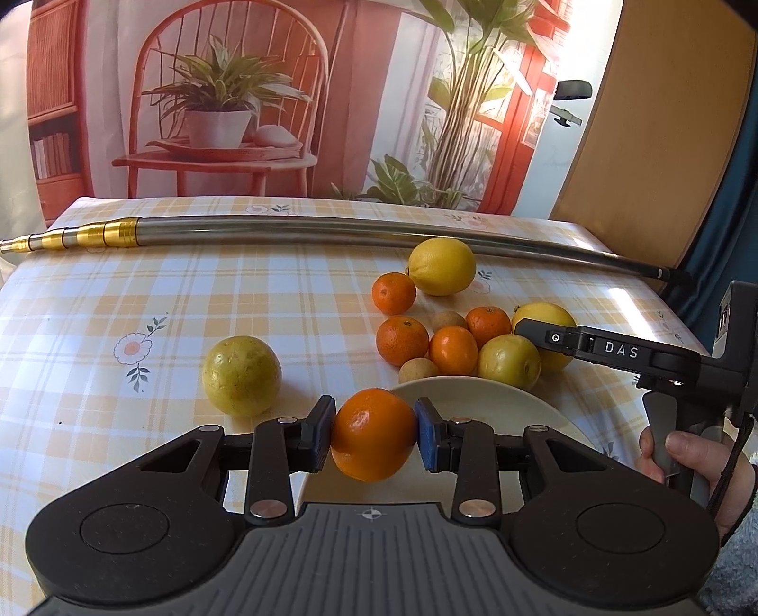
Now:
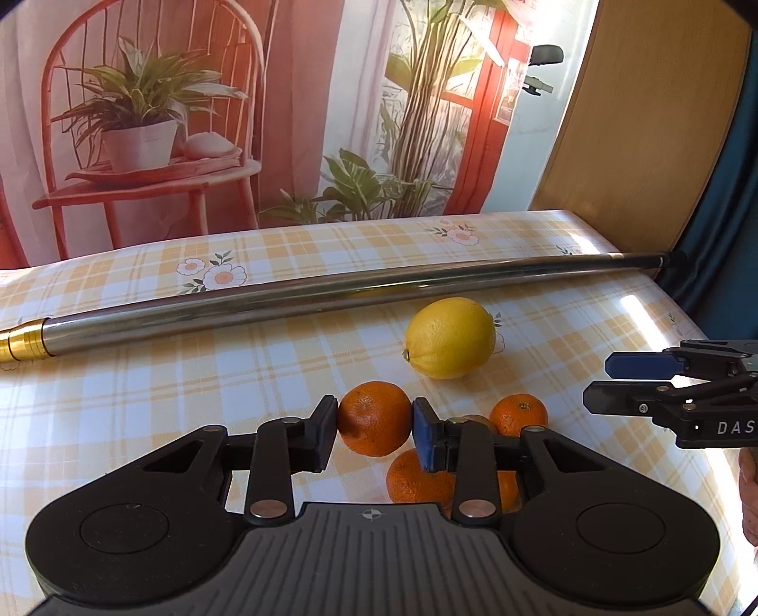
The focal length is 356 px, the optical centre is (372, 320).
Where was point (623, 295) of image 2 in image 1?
[612, 287]
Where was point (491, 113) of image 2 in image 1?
[519, 136]
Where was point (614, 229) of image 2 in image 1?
[620, 245]
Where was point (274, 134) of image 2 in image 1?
[331, 135]
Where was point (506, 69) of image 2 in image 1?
[534, 98]
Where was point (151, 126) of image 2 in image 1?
[229, 112]
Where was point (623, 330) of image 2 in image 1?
[604, 308]
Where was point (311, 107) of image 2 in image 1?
[364, 116]
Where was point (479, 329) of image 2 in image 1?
[462, 256]
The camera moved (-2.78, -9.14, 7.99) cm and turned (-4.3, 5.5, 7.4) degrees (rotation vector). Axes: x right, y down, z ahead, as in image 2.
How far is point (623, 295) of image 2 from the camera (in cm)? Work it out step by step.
Match in image 1: (612, 287)
Lens distortion: too large to triangulate
Depth ≈ 37.4 cm
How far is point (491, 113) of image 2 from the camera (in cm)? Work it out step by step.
Match in image 1: (519, 136)
Lens distortion: too large to triangulate
Depth ≈ 59.7 cm
